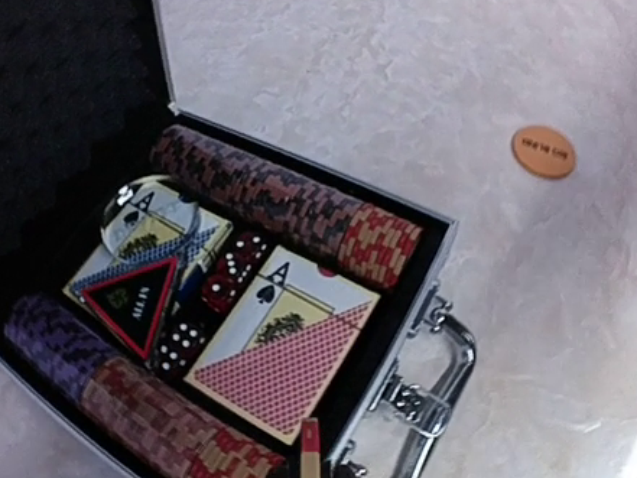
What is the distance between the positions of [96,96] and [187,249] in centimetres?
10.4

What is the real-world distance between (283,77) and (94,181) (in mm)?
178

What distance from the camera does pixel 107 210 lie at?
292mm

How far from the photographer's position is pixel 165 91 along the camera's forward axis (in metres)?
0.315

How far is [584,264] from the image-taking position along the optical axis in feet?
0.957

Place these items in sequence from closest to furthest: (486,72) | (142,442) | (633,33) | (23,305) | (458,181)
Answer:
(142,442)
(23,305)
(458,181)
(486,72)
(633,33)

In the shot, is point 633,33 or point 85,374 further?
point 633,33

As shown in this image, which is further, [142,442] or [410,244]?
[410,244]

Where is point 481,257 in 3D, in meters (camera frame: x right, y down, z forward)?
(0.099, 0.011, 0.300)

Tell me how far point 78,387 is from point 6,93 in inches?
5.81

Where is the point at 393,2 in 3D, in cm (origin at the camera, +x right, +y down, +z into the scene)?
(7.3, -22.6, 44.9)

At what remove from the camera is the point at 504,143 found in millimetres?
346

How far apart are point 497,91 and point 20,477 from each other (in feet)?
1.400

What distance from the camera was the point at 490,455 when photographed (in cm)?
23.9

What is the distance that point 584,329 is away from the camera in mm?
270

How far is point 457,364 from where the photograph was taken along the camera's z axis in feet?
0.855

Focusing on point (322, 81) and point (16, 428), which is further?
point (322, 81)

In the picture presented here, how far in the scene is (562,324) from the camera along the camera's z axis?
0.895 ft

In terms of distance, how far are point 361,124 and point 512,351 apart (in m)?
0.190

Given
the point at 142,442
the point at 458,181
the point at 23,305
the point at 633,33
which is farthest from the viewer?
the point at 633,33

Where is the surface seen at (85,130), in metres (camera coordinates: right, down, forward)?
(-0.136, -0.064, 0.274)

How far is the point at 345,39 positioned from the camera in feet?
1.373

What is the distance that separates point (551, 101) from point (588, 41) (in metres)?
0.112
